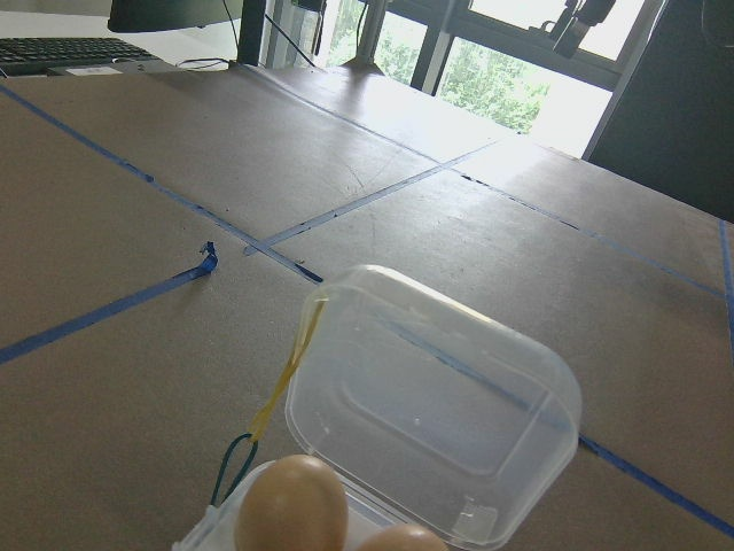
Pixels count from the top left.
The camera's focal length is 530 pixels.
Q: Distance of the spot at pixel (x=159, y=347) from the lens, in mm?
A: Roughly 324 mm
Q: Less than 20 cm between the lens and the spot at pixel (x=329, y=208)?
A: No
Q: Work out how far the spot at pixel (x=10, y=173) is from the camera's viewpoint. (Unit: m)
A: Roughly 0.439 m
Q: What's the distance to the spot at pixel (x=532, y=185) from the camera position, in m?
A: Roughly 0.818 m
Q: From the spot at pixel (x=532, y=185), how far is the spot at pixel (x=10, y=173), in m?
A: Roughly 0.668 m
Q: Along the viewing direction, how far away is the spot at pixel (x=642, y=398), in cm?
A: Roughly 42.1 cm
